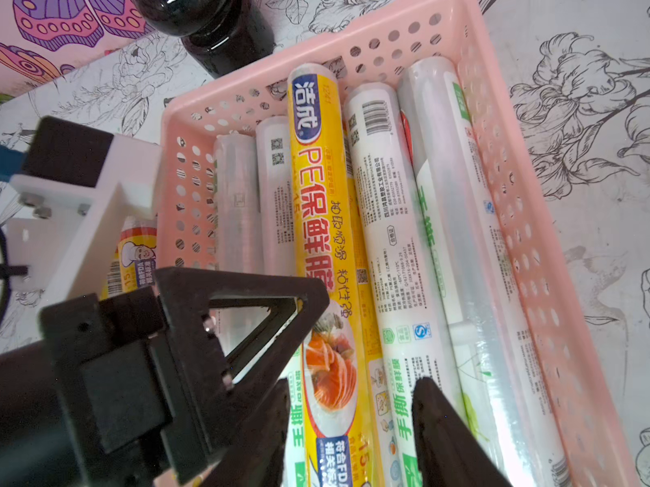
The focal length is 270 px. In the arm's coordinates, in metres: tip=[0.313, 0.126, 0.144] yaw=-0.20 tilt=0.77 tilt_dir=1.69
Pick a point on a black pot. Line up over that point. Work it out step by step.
Black pot: at (218, 30)
Going straight down, the gripper lands at: (394, 358)
Offset right in the picture ≈ -0.166 m
Offset up in the picture ≈ 0.287 m
Picture right, in the arm's axes = (cos(yaw), sin(yaw)) = (cos(-0.20), sin(-0.20)) = (0.980, -0.199)
Picture up, in the arm's axes = (-sin(yaw), cos(yaw)) = (0.199, 0.980)
Move = offset right · picture right + offset up · picture up = -0.166 · (0.980, -0.199) + 0.287 · (0.199, 0.980) = (-0.106, 0.314) m
Goal = tip + move = (0.313, 0.126) + (-0.106, 0.314) = (0.207, 0.440) m
Distance to move = √((-0.106)² + 0.314²) = 0.331 m
Already lined up (within 0.02 m)? 0.331 ≥ 0.02, so no
